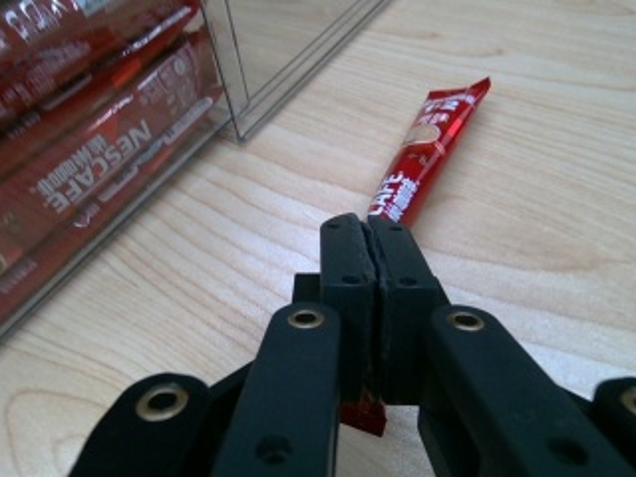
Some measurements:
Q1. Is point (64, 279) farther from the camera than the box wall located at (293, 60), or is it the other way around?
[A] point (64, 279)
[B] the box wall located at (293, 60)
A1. B

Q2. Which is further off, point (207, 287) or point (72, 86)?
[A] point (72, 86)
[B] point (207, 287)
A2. B

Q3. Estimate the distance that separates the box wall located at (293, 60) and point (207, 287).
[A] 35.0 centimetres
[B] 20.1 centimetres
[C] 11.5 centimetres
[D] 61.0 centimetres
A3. C

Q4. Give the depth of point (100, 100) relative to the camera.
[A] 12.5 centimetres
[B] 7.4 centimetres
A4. A

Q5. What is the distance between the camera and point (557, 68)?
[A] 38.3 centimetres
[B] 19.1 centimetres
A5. B

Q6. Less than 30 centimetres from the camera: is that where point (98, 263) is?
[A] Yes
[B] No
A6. A

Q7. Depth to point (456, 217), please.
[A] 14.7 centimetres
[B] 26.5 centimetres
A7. A

